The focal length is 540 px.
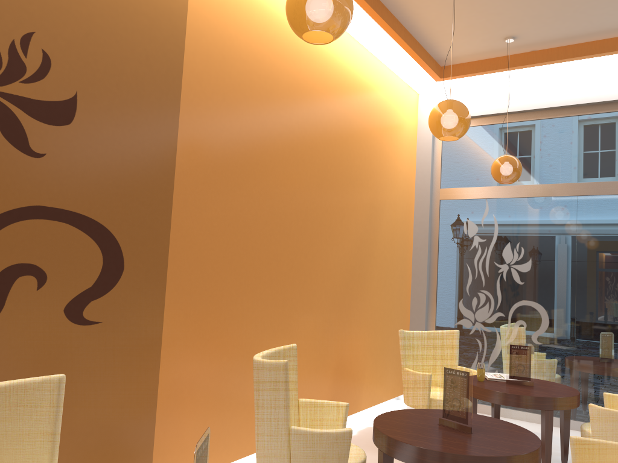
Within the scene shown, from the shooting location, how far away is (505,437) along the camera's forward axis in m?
2.80

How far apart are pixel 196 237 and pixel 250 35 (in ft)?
5.26

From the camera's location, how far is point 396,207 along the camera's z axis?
248 inches

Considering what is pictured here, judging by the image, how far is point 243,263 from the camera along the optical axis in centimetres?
394

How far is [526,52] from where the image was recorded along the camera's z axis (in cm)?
578

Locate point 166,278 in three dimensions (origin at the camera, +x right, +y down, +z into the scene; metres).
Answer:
(-0.88, 0.29, 3.31)

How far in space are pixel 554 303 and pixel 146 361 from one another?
14.9 feet

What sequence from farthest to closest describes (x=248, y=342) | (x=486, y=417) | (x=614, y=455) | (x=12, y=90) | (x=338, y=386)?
(x=338, y=386)
(x=248, y=342)
(x=486, y=417)
(x=614, y=455)
(x=12, y=90)

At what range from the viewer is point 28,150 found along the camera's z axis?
8.46 ft

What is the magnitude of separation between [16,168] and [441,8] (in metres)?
3.98

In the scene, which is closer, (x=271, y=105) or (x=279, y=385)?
(x=279, y=385)

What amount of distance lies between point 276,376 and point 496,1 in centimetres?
391

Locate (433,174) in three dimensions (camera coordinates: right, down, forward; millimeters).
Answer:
(1566, -720, 6757)

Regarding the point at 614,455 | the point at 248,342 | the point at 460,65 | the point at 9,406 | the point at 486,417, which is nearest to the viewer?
the point at 9,406

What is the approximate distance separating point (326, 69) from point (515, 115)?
104 inches

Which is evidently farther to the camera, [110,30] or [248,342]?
[248,342]

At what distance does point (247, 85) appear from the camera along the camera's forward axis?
3.97 m

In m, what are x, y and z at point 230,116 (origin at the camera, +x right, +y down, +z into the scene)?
(-0.56, -0.82, 3.82)

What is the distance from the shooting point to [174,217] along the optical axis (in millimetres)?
3369

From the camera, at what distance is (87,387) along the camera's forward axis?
9.36ft

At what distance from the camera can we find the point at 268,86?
420 cm

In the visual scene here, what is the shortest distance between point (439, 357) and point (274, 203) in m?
2.35

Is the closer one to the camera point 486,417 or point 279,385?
point 279,385
